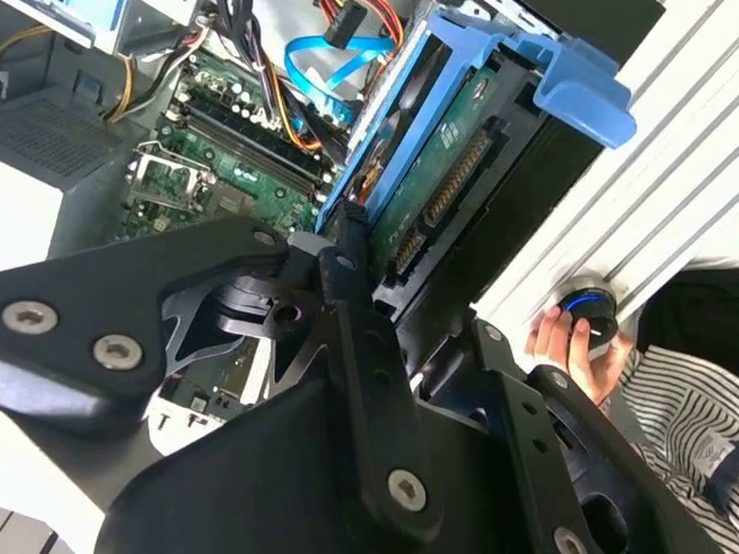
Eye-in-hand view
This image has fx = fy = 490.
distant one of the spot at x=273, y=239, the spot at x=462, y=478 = the spot at x=273, y=239
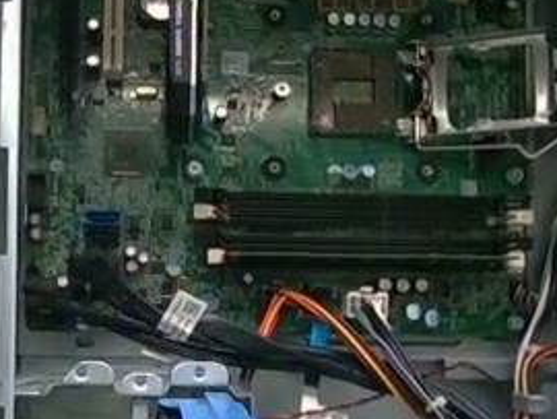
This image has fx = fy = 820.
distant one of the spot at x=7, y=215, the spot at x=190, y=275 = the spot at x=190, y=275
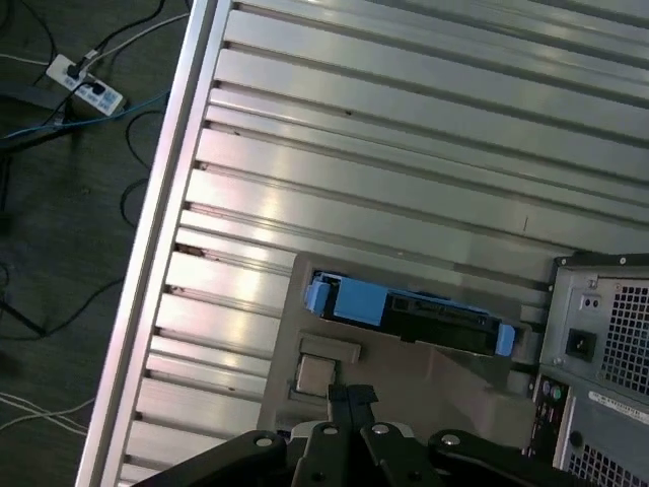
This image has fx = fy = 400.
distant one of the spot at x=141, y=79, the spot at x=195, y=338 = the spot at x=141, y=79
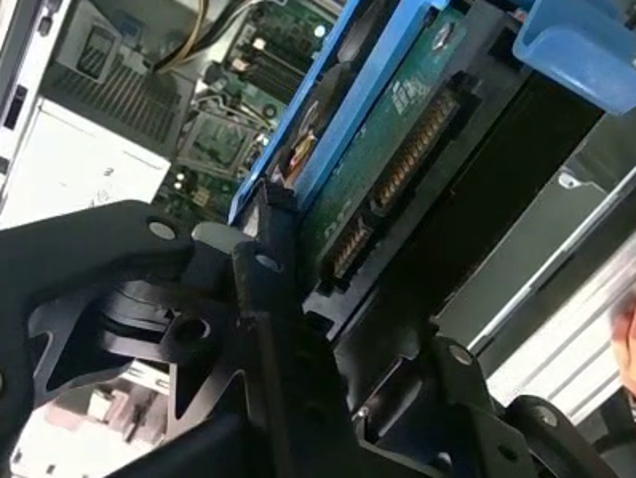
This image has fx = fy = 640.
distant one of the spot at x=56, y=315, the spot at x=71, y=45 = the spot at x=71, y=45
